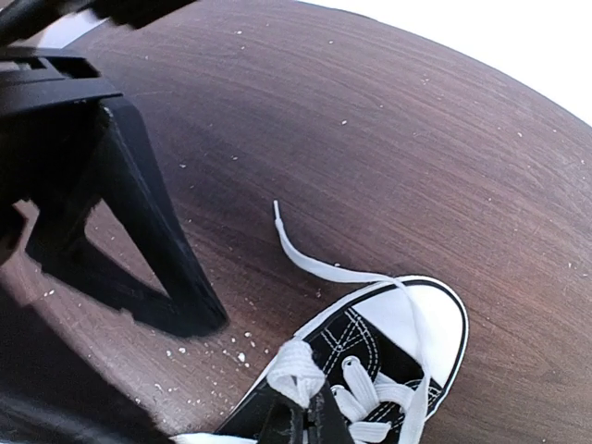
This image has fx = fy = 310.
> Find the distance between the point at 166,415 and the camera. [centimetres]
16.0 centimetres
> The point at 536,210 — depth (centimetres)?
25.0 centimetres
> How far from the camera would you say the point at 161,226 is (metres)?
0.081 metres
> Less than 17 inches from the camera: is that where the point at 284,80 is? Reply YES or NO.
YES
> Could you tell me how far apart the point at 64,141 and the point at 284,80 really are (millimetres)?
307 millimetres
